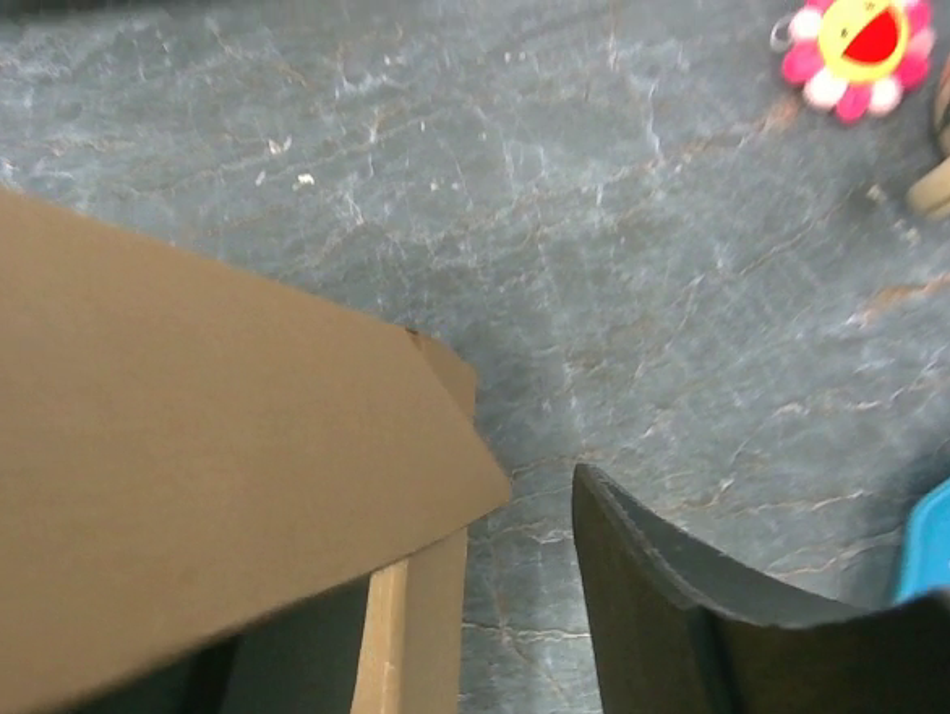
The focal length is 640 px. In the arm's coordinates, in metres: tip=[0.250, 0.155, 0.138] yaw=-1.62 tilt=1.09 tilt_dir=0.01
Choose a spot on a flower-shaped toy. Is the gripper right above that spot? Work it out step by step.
Flower-shaped toy: at (860, 52)
Spot straight below the gripper: (509, 504)
Error right in the image ≈ 0.160 m
Error up in the image ≈ 0.194 m
Image right, in the arm's axes = (cos(yaw), sin(yaw)) = (cos(-1.62), sin(-1.62)) = (-0.049, -0.999)
Image up, in the arm's axes = (-sin(yaw), cos(yaw)) = (0.999, -0.049)
Move = error right × image right + error up × image up = 0.160 × (-0.049, -0.999) + 0.194 × (0.999, -0.049) = (0.186, -0.169) m
Target = tip + move = (0.250, 0.155) + (0.186, -0.169) = (0.436, -0.014) m
Length of the move = √(0.186² + (-0.169)²) = 0.251 m
Lined up (within 0.02 m)? 0.251 ≥ 0.02, so no
